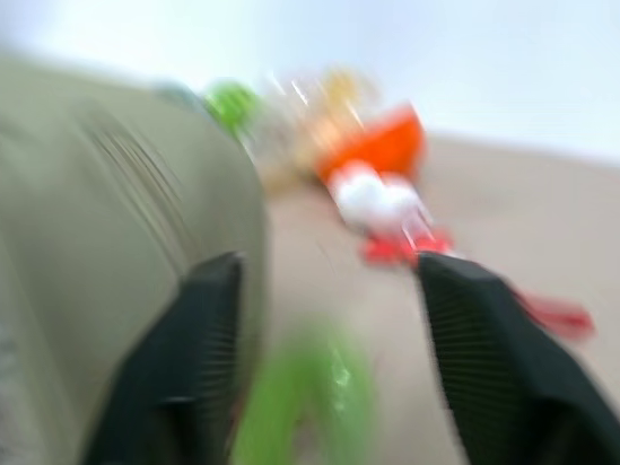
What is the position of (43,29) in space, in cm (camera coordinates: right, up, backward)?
(-51.0, 38.8, -81.1)

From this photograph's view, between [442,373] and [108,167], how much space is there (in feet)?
0.333

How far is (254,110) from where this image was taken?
492 mm

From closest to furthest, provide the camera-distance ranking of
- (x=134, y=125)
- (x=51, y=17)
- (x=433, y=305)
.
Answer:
1. (x=433, y=305)
2. (x=134, y=125)
3. (x=51, y=17)

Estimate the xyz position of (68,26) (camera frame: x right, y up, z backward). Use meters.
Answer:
(-0.451, 0.385, -0.794)

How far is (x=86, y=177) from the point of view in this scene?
4.62 inches

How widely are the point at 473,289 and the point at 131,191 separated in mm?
96

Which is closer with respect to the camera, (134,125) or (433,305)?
(433,305)

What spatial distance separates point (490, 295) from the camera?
0.076 meters

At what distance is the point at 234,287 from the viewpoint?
0.088m

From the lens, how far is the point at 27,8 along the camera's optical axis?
2.628 feet

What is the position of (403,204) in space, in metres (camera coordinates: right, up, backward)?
(0.070, 0.021, -0.342)

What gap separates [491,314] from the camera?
0.237 ft

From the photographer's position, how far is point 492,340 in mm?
70

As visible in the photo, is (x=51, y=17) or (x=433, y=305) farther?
(x=51, y=17)

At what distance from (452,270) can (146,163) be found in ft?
0.311

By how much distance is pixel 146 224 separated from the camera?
12.7 centimetres

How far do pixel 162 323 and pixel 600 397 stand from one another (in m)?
0.065

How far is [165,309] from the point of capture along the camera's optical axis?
7.6 centimetres

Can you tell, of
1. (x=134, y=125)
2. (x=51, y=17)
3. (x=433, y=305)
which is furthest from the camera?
(x=51, y=17)
